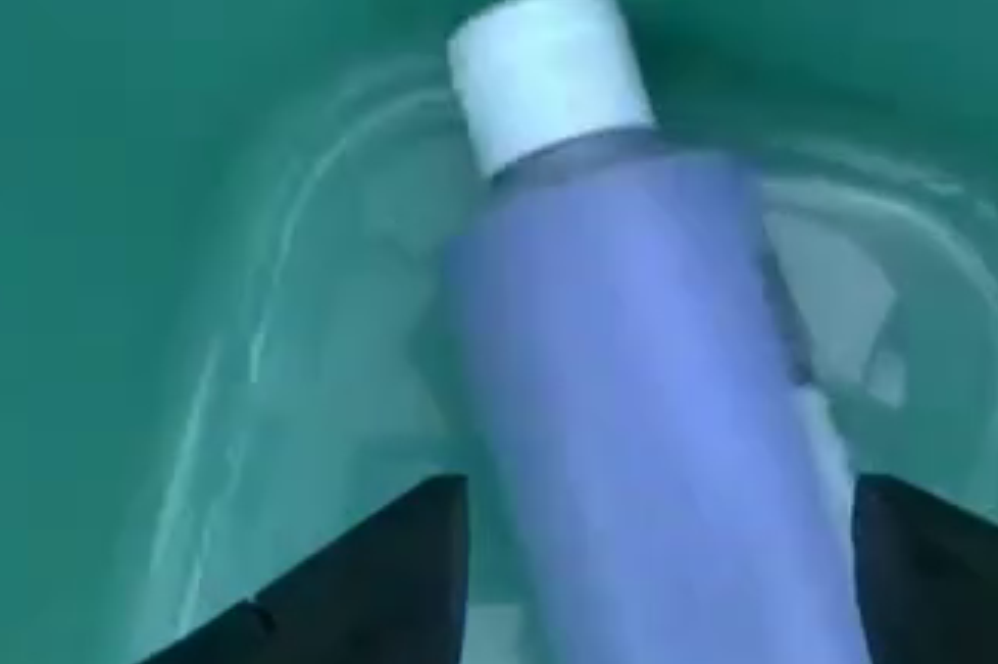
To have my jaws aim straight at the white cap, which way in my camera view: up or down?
up
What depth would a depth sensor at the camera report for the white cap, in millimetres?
143
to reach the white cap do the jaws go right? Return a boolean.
false
